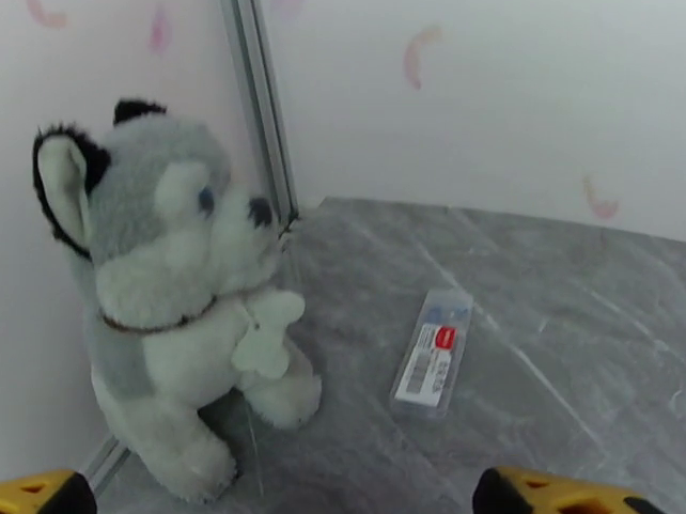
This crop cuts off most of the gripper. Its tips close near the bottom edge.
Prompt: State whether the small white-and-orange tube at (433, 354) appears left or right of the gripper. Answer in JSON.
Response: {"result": "right"}

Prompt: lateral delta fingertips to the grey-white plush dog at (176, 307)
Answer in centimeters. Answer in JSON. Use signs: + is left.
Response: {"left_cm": 5.5}

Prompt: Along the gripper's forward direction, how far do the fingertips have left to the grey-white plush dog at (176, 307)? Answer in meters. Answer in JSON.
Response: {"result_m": 0.125}

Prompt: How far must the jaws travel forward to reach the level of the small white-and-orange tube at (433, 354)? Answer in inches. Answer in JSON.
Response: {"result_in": 7.5}

